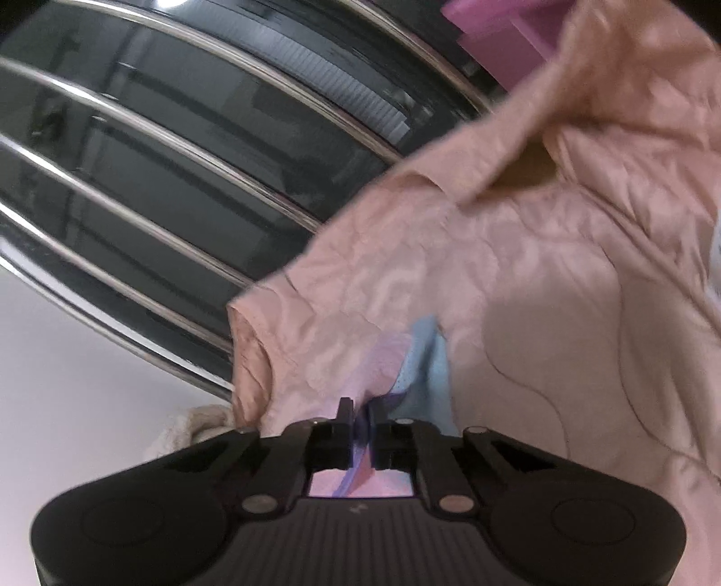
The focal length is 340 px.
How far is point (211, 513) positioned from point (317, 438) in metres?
0.047

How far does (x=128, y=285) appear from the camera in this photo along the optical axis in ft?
1.446

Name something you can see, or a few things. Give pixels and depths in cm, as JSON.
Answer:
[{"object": "pink quilted jacket", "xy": [563, 280], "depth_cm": 14.0}]

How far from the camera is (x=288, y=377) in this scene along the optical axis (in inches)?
16.25

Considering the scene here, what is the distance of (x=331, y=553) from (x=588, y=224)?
175 mm

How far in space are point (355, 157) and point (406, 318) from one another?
0.257 meters

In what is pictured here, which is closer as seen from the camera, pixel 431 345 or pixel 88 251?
pixel 431 345

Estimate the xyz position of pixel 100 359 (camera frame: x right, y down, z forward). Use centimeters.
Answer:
(-57.2, 7.6, 56.4)

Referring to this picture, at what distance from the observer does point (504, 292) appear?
0.174 metres

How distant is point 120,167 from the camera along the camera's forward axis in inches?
14.54

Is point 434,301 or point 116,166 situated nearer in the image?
point 434,301

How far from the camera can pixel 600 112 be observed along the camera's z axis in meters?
0.123

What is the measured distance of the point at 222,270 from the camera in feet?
1.458

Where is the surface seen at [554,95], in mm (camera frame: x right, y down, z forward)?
(105, -124, 124)

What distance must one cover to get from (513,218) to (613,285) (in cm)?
9.3

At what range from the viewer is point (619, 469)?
0.266 ft

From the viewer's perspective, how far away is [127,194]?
39.3 cm

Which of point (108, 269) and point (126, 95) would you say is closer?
point (126, 95)
